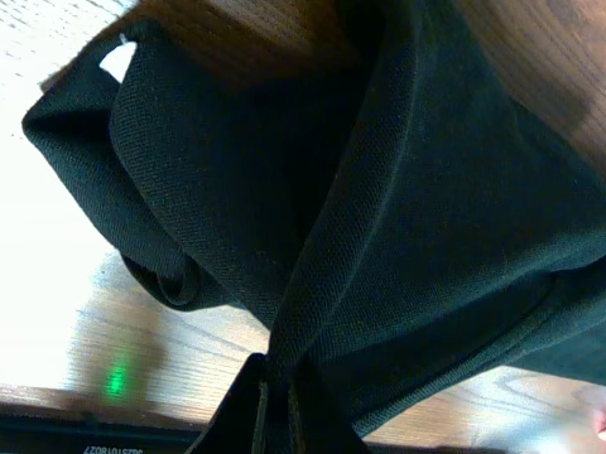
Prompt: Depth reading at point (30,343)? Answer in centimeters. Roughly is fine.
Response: 24 centimeters.

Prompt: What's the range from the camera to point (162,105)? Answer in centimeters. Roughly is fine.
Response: 14 centimeters.

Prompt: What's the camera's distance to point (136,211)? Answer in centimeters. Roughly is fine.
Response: 17 centimeters.

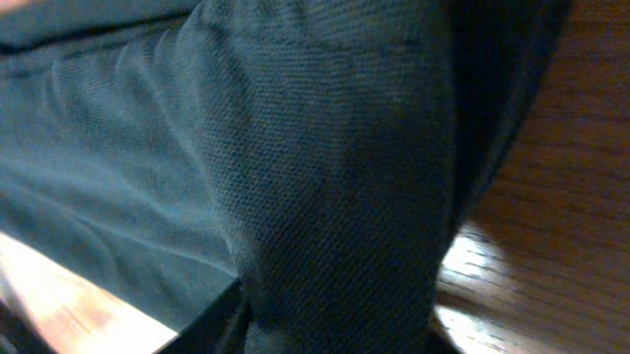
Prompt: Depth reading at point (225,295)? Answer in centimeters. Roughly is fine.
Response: 8 centimeters.

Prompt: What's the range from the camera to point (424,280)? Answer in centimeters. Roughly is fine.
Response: 6 centimeters.

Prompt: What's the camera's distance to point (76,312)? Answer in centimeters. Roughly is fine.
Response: 27 centimeters.

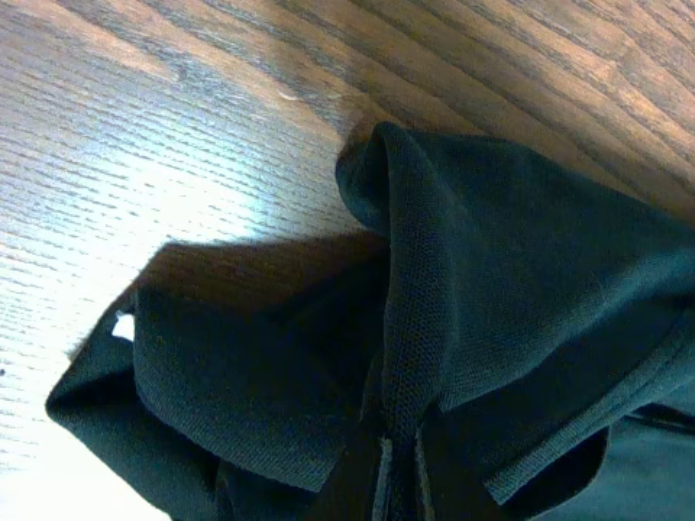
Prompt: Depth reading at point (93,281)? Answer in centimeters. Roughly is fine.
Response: 19 centimeters.

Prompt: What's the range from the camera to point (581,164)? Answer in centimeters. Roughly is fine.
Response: 19 centimeters.

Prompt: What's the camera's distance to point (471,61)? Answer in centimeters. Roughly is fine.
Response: 17 centimeters.

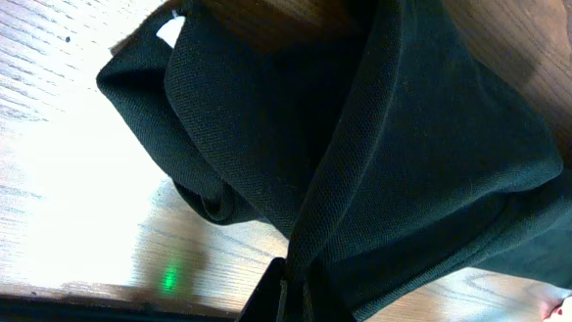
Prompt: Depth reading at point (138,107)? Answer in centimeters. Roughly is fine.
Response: 16 centimeters.

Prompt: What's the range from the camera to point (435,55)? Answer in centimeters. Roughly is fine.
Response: 17 centimeters.

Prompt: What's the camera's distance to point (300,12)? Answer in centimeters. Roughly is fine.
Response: 16 centimeters.

